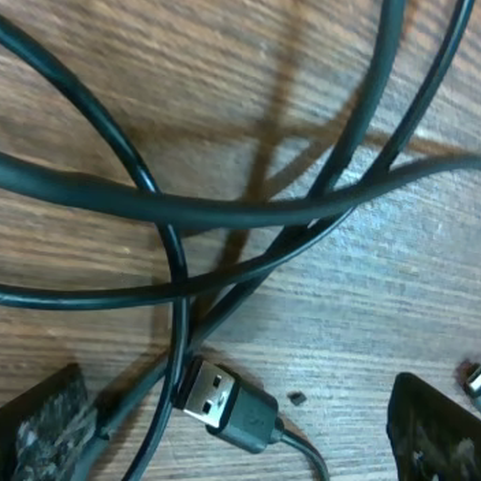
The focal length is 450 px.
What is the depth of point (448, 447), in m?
0.072
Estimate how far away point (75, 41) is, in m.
0.074
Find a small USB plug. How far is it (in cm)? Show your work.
Location: (224, 401)
Opposite edges: (217, 435), (244, 381)
Apparent size = sqrt((244 - 217)**2 + (435 - 381)**2) = 60 px
Physical size ~ 1.4 cm
Distance from the camera = focal length * physical size / apparent size = 450 * 1.4 / 60 = 10.5 cm
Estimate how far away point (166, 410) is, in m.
0.105
